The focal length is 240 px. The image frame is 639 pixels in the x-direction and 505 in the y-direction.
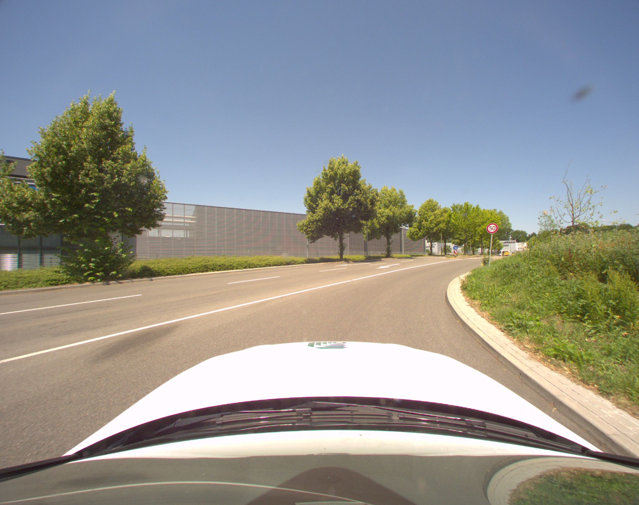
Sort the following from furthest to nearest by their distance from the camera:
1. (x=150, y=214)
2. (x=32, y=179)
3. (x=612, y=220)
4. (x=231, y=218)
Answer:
1. (x=231, y=218)
2. (x=150, y=214)
3. (x=612, y=220)
4. (x=32, y=179)

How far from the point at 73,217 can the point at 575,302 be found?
15512mm

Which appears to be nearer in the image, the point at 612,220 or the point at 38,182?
the point at 38,182

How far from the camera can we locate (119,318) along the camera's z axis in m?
5.31

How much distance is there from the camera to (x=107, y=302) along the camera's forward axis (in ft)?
23.0

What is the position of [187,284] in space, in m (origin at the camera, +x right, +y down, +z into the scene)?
(-5.84, 1.41, 10.21)

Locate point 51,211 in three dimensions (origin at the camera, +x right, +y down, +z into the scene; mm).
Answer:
(-10760, -1552, 9445)

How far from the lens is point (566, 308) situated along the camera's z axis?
14.4ft

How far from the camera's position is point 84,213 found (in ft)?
32.7

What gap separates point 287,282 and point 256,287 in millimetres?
1555

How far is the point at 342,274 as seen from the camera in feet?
43.6

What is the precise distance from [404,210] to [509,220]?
42.2m

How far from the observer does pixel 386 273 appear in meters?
13.7

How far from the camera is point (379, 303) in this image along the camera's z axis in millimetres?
6656

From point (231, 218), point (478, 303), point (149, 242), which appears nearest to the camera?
point (478, 303)

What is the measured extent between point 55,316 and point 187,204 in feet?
93.3

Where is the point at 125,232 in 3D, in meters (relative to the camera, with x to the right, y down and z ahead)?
(-10.37, -0.94, 12.48)

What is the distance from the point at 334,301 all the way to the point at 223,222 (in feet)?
98.8

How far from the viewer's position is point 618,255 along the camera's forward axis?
5503 millimetres

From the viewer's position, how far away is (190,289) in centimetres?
903

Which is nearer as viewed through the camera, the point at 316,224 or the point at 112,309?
the point at 112,309

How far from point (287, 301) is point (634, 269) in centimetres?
763

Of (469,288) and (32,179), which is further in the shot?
(32,179)
